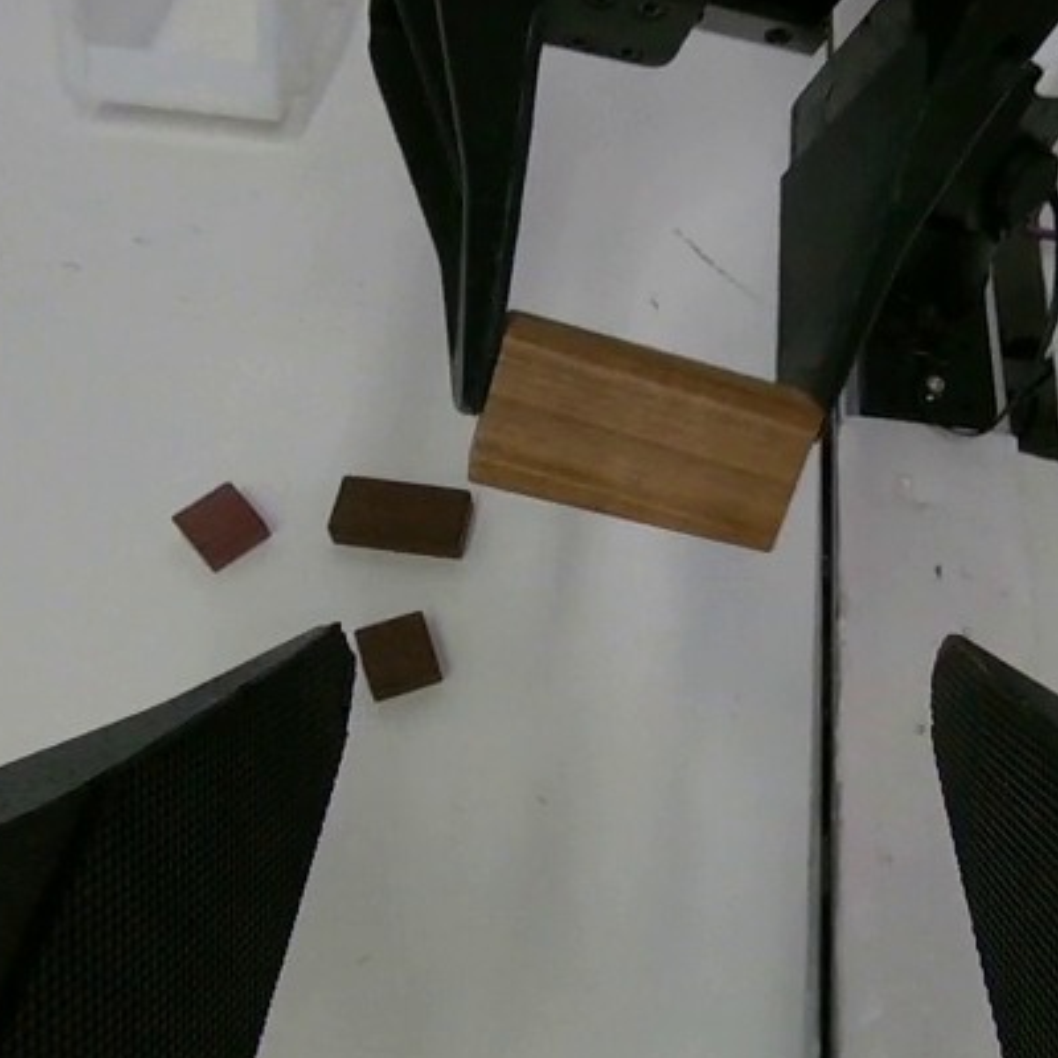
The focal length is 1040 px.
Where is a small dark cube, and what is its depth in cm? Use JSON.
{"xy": [223, 525], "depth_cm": 46.0}
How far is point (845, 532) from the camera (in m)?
0.49
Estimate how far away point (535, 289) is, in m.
0.56
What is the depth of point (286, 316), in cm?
53.8
